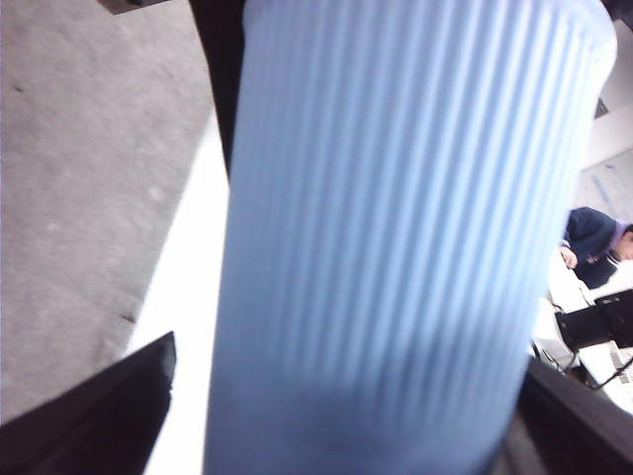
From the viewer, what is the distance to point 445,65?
0.199 feet

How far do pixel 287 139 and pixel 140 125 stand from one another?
1.096 ft

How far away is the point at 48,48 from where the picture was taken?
1.045 ft

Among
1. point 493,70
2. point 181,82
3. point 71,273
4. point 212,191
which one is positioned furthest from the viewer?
point 181,82

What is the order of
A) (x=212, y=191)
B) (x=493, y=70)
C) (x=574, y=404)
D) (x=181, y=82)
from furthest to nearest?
(x=181, y=82) > (x=212, y=191) > (x=574, y=404) > (x=493, y=70)

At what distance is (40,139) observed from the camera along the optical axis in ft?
0.94

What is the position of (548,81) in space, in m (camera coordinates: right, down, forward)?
(0.031, -0.022, 0.064)

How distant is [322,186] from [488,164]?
0.078ft

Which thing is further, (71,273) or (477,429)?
(71,273)

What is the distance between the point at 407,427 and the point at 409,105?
0.162ft

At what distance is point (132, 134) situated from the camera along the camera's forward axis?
348mm

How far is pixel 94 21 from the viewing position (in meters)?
0.36

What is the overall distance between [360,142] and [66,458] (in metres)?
0.07

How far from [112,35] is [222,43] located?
336 millimetres

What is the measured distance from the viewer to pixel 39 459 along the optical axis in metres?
0.07

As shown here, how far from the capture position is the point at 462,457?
0.08 m

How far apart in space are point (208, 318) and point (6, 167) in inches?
6.15

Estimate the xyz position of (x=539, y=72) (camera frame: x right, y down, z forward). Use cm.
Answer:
(2.9, -2.3, 6.3)

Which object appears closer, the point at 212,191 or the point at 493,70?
the point at 493,70

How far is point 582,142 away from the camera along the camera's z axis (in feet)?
0.24

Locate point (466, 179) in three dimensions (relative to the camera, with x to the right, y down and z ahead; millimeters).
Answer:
(19, -8, 64)

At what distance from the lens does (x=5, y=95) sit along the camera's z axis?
0.911ft

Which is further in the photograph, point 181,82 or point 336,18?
point 181,82
